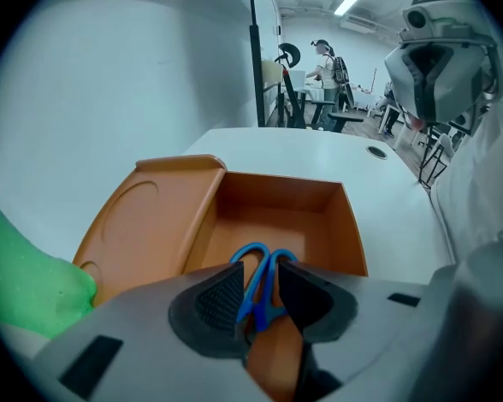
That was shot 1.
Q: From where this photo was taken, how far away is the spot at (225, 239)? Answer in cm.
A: about 14.2 centimetres
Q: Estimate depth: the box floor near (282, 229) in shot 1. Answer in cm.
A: about 14.4 centimetres
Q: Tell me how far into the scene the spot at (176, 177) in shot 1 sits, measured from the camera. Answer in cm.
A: about 12.4 centimetres
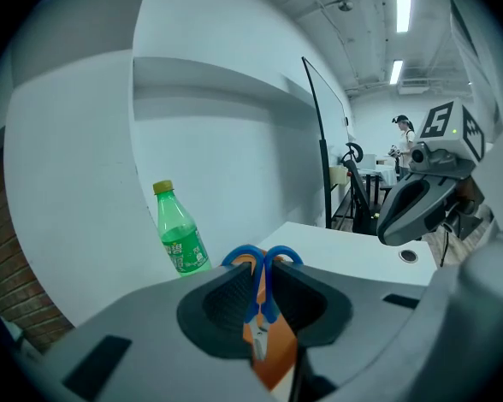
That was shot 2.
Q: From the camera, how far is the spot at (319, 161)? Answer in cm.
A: about 132.0 centimetres
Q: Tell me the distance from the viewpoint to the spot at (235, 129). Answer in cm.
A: about 60.6 centimetres
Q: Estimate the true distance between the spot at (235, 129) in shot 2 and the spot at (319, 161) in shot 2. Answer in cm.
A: about 111.6 centimetres
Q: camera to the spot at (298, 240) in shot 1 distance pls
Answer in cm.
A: about 13.3 centimetres
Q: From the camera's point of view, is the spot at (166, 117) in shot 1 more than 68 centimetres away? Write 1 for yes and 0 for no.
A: 0
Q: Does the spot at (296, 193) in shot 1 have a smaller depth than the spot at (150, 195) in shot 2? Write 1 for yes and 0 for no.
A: 1
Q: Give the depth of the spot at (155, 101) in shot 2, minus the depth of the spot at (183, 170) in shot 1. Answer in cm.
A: 22.8 centimetres
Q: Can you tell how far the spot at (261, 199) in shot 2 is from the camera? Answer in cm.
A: about 75.8 centimetres
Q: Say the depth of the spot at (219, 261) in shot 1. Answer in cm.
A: about 12.6 centimetres
